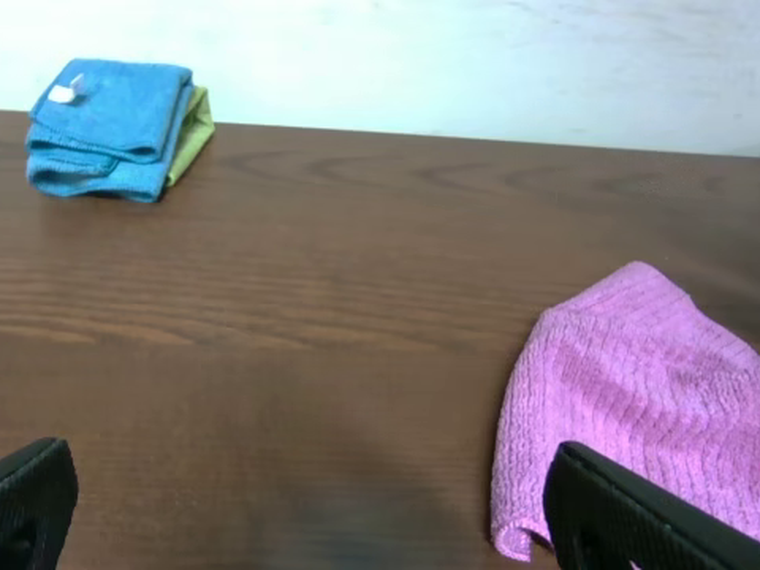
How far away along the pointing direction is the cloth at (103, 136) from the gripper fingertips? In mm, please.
Approximately 374 millimetres
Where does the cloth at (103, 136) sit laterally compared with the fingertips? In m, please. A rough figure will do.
Left 0.17 metres
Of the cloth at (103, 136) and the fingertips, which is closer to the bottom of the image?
The fingertips
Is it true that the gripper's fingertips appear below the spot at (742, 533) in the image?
No
